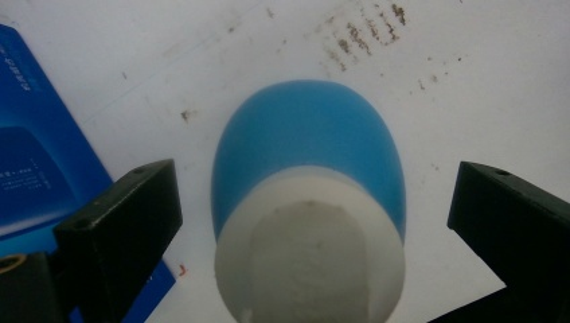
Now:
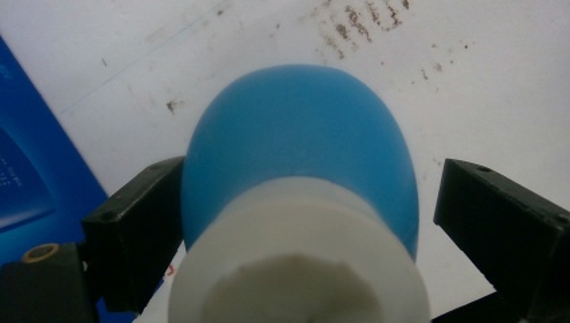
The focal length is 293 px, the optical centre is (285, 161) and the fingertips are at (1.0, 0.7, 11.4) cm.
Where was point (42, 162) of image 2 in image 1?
[67, 167]
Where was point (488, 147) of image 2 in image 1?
[483, 152]
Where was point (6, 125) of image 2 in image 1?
[37, 134]
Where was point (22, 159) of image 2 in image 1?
[50, 164]
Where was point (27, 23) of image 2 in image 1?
[55, 41]
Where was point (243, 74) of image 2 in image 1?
[258, 89]
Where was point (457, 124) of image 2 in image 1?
[453, 131]
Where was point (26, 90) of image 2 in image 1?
[53, 102]
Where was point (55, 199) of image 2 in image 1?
[79, 201]
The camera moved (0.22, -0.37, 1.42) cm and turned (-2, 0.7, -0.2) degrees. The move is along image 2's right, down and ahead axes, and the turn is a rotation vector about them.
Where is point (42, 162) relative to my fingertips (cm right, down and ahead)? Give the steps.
Same point in image 1: (67, 167)
Lens distortion: small
Without the rotation = (67, 167) rotated by (2, -0.7, 0.2) degrees = (61, 156)
Disparity in x = 61 - 42 = 19 px
Pixels from centre = 61 - 285 = -224 px
Depth = (focal length * move right - pixels from centre * move ahead) / disparity = (293 * 0.22 - (-224) * 1.42) / 19 = (64.46 - (-318.08)) / 19 = 382.54 / 19 = 20.1 cm
Right of the camera: about -16.9 cm
Down from the camera: about 0.0 cm
From the fingertips = (right, down, depth) - fingertips = (-16.9, 0.0, 20.1) - (1.0, 0.7, 11.4) = (-17.9, -0.7, 8.7) cm
If I closed now, would that point be between the fingertips? no
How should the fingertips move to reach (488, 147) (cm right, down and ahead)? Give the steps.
Same point in image 1: (483, 152)
Lens distortion: small
Without the rotation = (483, 152) rotated by (2, -0.7, 0.2) degrees = (478, 143)
Disparity in x = 478 - 488 = -10 px
Pixels from centre = 478 - 285 = 193 px
Depth = (focal length * move right - pixels from centre * move ahead) / disparity = (293 * 0.22 - 193 * 1.42) / (-10) = (64.46 - 274.06) / (-10) = -209.6 / (-10) = 21.0 cm
Right of the camera: about 14.7 cm
Down from the camera: about -1.0 cm
From the fingertips = (right, down, depth) - fingertips = (14.7, -1.0, 21.0) - (1.0, 0.7, 11.4) = (13.7, -1.7, 9.6) cm
If I closed now, would that point be between the fingertips? no
